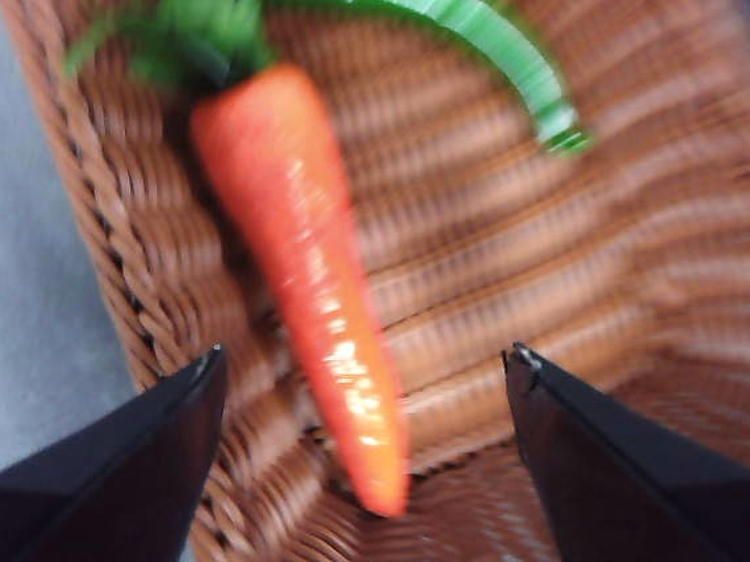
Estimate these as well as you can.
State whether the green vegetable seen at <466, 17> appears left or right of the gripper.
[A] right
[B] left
[A]
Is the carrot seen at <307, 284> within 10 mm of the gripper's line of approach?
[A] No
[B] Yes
[A]
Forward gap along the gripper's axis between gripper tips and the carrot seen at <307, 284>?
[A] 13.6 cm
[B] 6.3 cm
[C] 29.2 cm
[B]
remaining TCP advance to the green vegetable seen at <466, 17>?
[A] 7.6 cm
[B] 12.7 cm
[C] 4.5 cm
[B]
